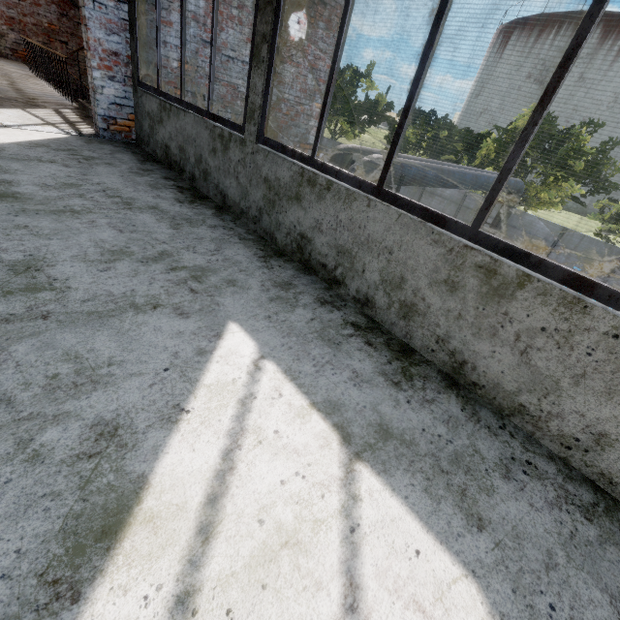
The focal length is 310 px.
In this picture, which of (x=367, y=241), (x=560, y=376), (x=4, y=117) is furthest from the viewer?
(x=4, y=117)

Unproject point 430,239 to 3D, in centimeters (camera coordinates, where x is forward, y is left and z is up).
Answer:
(196, -76, 44)

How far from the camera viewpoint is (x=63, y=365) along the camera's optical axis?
1.44m

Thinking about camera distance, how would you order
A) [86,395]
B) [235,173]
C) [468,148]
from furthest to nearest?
[468,148] → [235,173] → [86,395]

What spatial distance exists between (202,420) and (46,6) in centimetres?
1599

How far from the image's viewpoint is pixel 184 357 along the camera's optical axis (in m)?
1.65

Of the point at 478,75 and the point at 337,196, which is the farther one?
the point at 478,75

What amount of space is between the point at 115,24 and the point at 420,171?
6266 mm

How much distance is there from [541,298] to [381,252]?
3.28 ft

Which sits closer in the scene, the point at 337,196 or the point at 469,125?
the point at 337,196

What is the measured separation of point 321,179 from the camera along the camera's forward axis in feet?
8.20

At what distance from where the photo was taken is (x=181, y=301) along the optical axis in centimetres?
203

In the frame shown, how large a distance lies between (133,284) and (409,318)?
6.23ft

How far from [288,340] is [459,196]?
72.7 ft

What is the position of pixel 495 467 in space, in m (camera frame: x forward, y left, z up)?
(1.55, -0.93, -0.79)

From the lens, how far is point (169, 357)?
162 centimetres

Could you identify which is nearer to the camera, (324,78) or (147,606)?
(147,606)

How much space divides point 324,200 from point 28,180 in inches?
113

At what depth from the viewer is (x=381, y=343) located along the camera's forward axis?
86.0 inches

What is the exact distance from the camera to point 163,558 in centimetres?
97

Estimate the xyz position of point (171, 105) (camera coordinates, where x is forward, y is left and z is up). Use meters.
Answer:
(4.02, 1.79, 2.65)

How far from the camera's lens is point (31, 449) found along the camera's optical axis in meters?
1.12

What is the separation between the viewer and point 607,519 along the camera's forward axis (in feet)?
4.80
